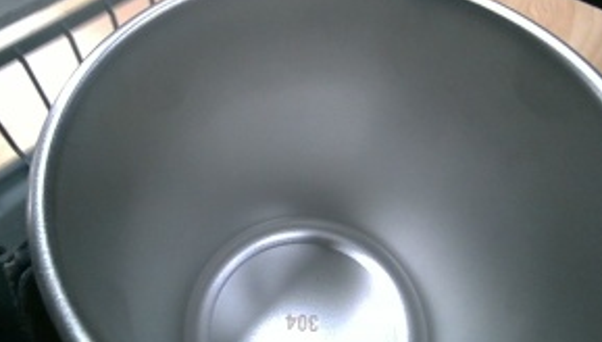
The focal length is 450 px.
* **steel cup (x, y):** [355, 205]
* **camera depth of the surface at [303, 174]:** 0.12 metres
